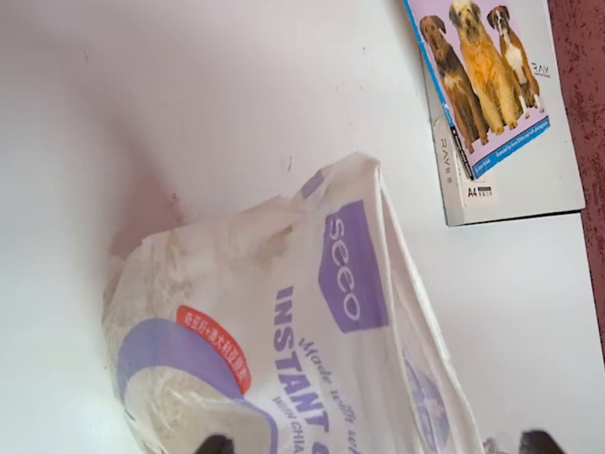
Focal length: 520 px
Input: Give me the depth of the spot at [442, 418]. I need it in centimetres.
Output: That's 15.1 centimetres.
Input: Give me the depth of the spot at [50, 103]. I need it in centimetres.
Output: That's 30.0 centimetres.
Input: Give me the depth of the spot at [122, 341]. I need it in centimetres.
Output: That's 25.0 centimetres.
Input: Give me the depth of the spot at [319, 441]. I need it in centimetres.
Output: That's 16.9 centimetres.
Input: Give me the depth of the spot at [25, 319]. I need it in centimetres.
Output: That's 28.5 centimetres.
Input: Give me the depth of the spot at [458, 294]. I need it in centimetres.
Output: That's 45.1 centimetres.
